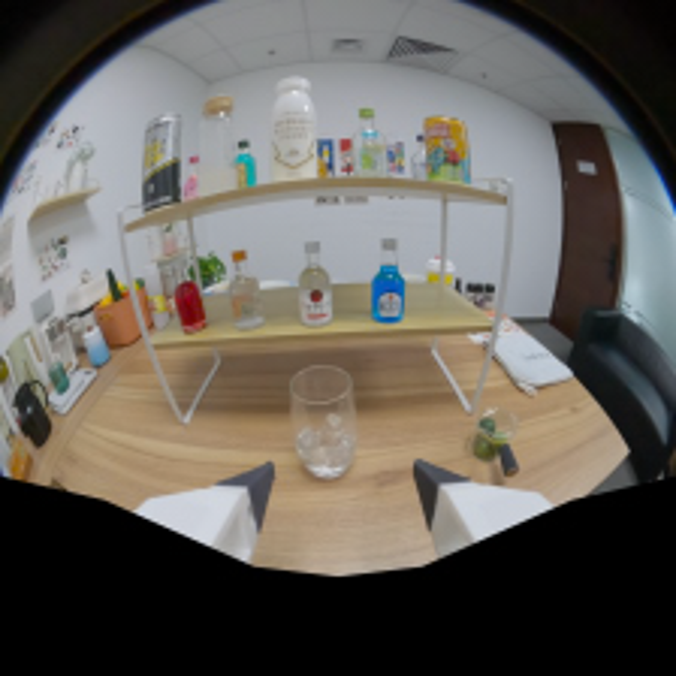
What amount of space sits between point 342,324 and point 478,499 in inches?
10.32

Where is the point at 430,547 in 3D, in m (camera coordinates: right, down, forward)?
(0.098, 0.222, 0.201)

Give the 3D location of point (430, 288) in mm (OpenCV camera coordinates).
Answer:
(163, -92, 443)

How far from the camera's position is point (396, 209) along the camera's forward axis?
187.6 centimetres

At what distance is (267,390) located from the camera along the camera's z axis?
0.46 m

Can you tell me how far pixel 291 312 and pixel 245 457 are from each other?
215 millimetres

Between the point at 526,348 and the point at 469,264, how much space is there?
1884mm

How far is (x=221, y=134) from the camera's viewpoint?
0.20 m

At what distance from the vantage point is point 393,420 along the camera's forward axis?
1.264 feet

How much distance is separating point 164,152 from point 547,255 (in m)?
3.12

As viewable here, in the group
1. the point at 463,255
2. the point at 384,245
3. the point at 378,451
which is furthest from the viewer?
the point at 463,255

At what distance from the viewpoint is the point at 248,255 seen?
6.616ft

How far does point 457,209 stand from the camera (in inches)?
73.42

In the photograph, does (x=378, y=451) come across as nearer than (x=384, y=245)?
No

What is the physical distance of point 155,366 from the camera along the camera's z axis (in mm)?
312

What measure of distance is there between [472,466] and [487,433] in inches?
2.04

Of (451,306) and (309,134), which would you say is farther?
(451,306)

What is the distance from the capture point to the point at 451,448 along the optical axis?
325 mm

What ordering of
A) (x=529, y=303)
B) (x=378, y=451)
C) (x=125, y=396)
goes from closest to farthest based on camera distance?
(x=378, y=451) < (x=125, y=396) < (x=529, y=303)

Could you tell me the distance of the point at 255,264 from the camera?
2.06 meters

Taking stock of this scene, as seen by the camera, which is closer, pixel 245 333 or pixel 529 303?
pixel 245 333

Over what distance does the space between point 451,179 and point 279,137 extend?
0.19 m

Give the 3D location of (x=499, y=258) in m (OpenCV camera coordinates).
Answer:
(1.516, -0.772, 2.059)
